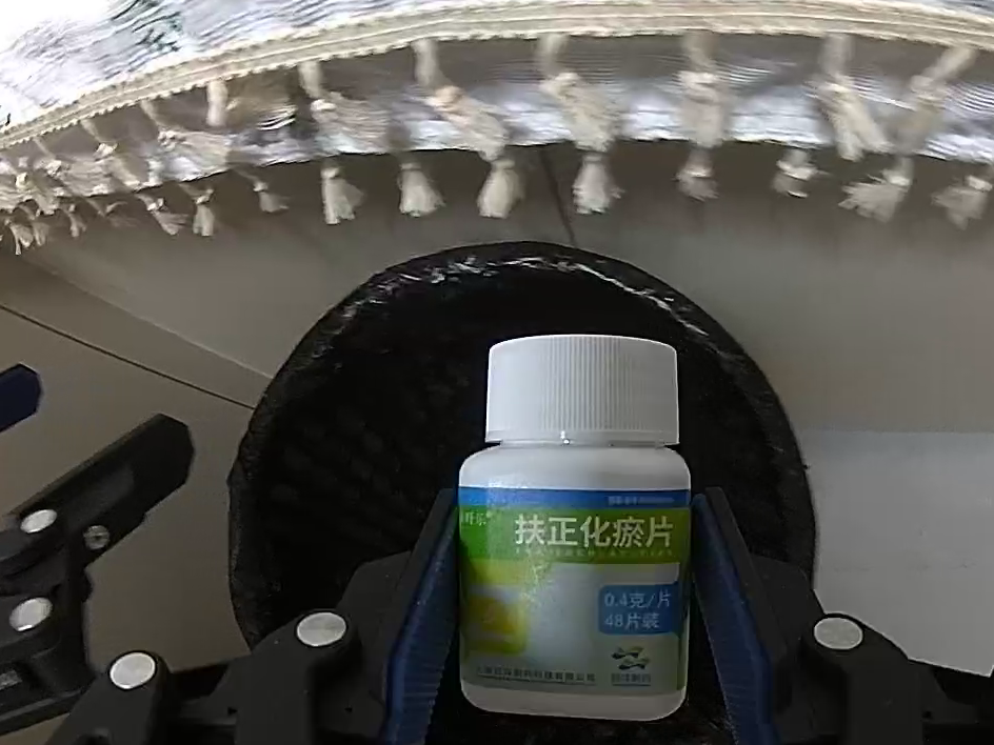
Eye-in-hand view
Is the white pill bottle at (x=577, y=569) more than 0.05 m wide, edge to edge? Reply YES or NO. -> NO
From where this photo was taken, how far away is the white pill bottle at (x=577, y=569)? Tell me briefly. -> 0.101 m, roughly.
